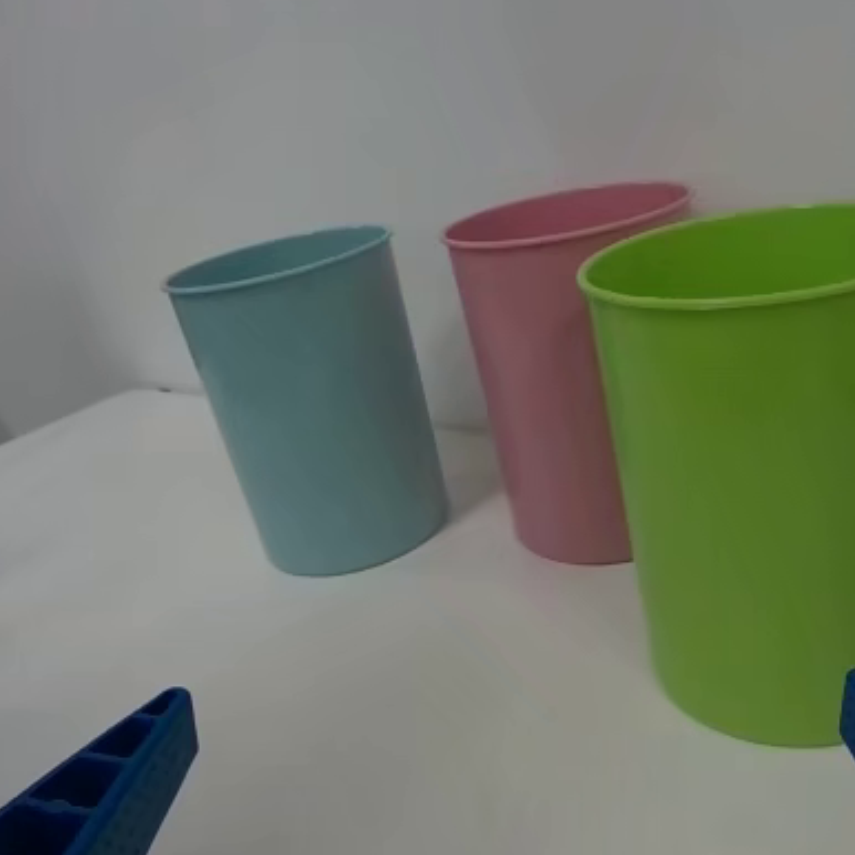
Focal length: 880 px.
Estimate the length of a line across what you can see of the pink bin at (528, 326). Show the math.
Physical size ≈ 24.1 cm
Edges: (515, 526), (571, 192)
Apparent size = √((571 − 515)² + (526 − 192)²) = 339 px
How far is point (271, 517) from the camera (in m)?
0.620
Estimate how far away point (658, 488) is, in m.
0.378
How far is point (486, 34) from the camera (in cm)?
62.3
